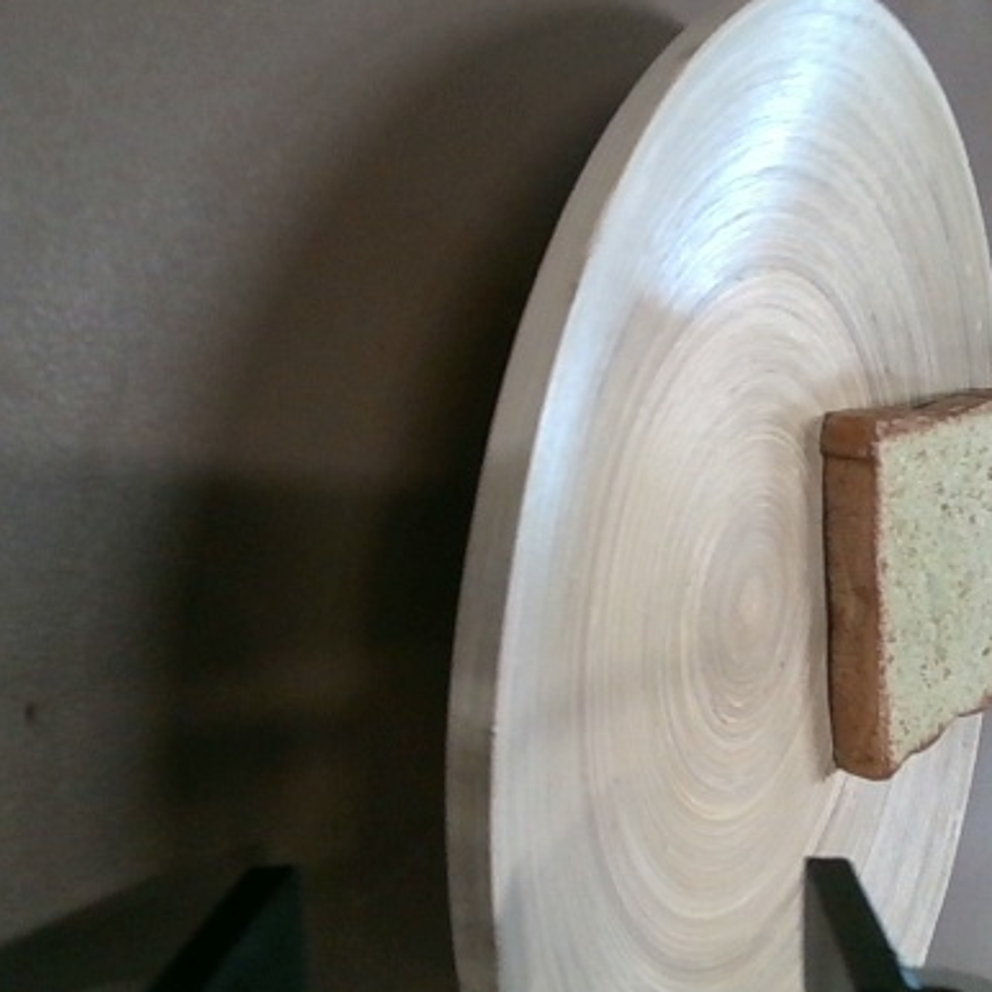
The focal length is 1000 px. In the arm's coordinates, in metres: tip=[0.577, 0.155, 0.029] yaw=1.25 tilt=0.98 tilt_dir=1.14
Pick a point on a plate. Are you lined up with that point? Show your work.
Plate: at (636, 661)
Spot straight below the gripper: (515, 879)
Gap right in the image ~ 0.055 m
Gap up in the image ~ 0.021 m
Image right, in the arm's axes = (cos(yaw), sin(yaw)) = (cos(1.25), sin(1.25)) = (0.315, 0.949)
Image up, in the arm's axes = (-sin(yaw), cos(yaw)) = (-0.949, 0.315)
Move = gap right * image right + gap up * image up = 0.055 * (0.315, 0.949) + 0.021 * (-0.949, 0.315) = (-0.003, 0.059) m
Target = tip + move = (0.577, 0.155) + (-0.003, 0.059) = (0.574, 0.214) m
Distance to move = sqrt((-0.003)**2 + 0.059**2) = 0.059 m
Lined up (within 0.02 m)? 0.059 >= 0.02, so no
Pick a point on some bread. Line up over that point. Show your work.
Bread: at (959, 574)
Spot straight below the gripper: (515, 879)
Gap right in the image ~ 0.202 m
Gap up in the image ~ 0.014 m
Image right, in the arm's axes = (cos(yaw), sin(yaw)) = (cos(1.25), sin(1.25)) = (0.315, 0.949)
Image up, in the arm's axes = (-sin(yaw), cos(yaw)) = (-0.949, 0.315)
Move = gap right * image right + gap up * image up = 0.202 * (0.315, 0.949) + 0.014 * (-0.949, 0.315) = (0.050, 0.196) m
Target = tip + move = (0.577, 0.155) + (0.050, 0.196) = (0.627, 0.351) m
Distance to move = sqrt(0.050**2 + 0.196**2) = 0.202 m
Lined up before moving (within 0.02 m)? 0.202 >= 0.02, so no
